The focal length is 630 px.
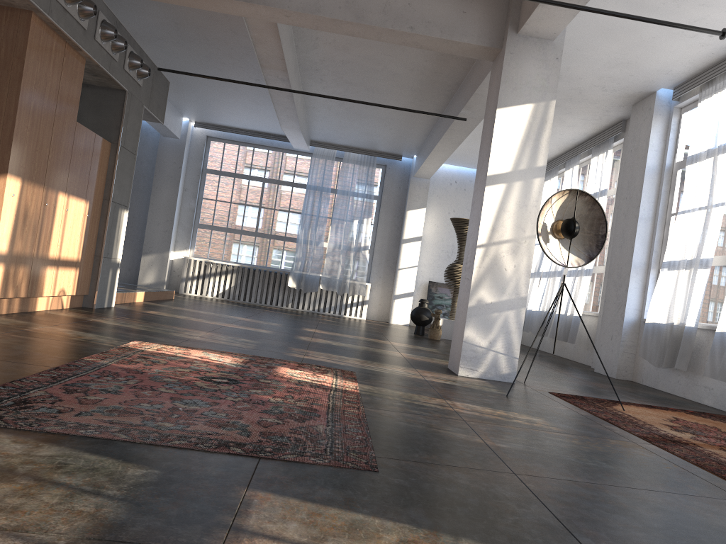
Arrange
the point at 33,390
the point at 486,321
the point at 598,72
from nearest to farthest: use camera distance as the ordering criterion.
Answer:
the point at 33,390, the point at 486,321, the point at 598,72

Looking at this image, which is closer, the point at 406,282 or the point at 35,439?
the point at 35,439

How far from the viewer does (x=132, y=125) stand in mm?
8090

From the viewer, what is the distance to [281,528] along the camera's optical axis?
1.81 metres

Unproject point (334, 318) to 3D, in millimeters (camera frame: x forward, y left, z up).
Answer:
(13407, 1183, -698)

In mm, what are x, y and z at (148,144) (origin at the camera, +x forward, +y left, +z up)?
(14632, 5624, 3286)

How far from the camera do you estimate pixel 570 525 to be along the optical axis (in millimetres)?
2207

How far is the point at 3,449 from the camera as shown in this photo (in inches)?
84.1

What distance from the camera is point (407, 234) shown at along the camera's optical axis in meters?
14.8

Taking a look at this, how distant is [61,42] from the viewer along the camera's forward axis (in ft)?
20.0

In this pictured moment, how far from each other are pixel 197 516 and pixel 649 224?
8.05 m

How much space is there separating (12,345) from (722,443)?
4.92 meters

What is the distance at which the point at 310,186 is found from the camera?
14.8m

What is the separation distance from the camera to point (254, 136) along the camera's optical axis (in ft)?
47.8

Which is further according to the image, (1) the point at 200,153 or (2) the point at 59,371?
(1) the point at 200,153

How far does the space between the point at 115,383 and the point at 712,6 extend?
20.8ft

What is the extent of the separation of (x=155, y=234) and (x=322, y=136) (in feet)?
14.4

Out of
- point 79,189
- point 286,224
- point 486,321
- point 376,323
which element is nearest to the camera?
point 486,321

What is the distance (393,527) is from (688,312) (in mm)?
6294

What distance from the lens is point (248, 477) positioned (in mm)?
2221

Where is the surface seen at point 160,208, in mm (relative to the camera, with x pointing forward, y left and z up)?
(14311, 5225, 1759)

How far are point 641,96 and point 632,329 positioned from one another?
3.28 metres

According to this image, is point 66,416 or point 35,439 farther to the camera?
point 66,416
